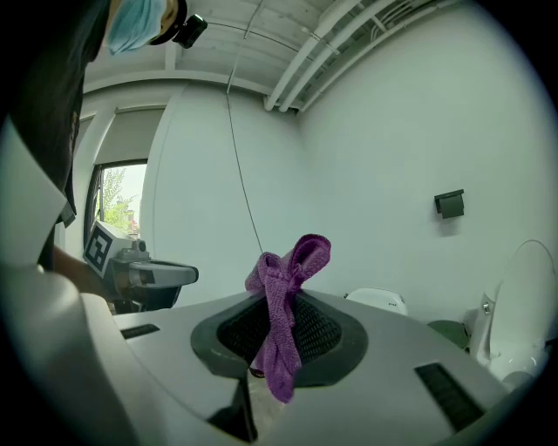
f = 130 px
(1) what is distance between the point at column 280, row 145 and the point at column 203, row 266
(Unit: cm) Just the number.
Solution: 137.6
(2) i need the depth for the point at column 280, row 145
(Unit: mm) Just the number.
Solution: 1320
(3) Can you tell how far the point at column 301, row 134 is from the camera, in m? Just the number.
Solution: 1.526
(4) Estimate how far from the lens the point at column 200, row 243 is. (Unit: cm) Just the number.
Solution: 82.7
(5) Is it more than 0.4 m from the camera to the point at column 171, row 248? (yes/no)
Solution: Yes
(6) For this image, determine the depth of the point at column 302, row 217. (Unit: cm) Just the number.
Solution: 129.9
